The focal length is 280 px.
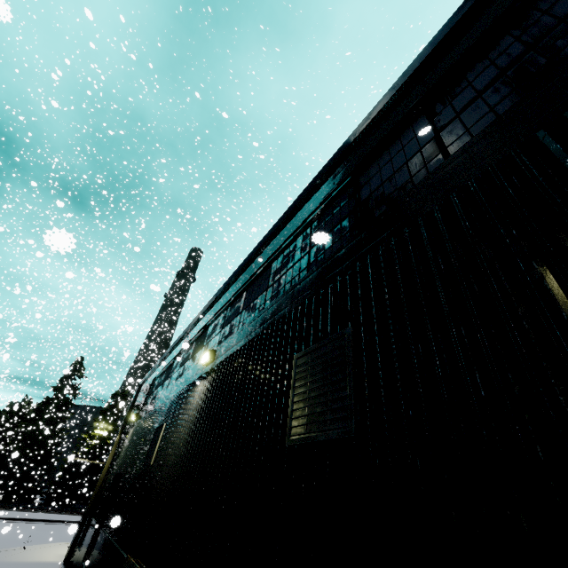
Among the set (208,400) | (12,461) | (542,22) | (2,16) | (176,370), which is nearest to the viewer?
(2,16)

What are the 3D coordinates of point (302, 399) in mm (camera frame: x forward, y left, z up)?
(3070, -197, -1252)

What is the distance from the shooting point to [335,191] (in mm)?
4863

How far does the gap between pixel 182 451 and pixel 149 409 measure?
6528 mm

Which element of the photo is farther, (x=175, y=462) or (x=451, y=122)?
(x=175, y=462)

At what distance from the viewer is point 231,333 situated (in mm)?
6836

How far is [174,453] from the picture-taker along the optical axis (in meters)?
6.14

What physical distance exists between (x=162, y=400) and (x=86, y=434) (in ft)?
147

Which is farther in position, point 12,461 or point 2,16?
point 12,461

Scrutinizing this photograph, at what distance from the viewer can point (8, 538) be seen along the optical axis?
17.0 m

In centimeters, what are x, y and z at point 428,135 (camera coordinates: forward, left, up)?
(345, -175, 180)

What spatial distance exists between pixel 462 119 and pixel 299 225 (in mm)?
3042

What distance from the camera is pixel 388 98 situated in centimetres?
420

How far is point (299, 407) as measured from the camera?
120 inches

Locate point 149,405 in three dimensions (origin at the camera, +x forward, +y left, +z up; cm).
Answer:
(1166, 552, -498)

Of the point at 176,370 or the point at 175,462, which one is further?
the point at 176,370

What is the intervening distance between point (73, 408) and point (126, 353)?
54.7 metres

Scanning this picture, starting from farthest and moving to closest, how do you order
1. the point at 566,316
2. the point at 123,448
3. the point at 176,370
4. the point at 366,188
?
the point at 123,448 > the point at 176,370 > the point at 366,188 > the point at 566,316

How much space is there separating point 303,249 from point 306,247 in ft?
0.27

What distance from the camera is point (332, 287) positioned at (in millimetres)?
3559

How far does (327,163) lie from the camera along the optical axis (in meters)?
5.18

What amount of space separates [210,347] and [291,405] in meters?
5.18

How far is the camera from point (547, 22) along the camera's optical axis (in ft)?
8.59
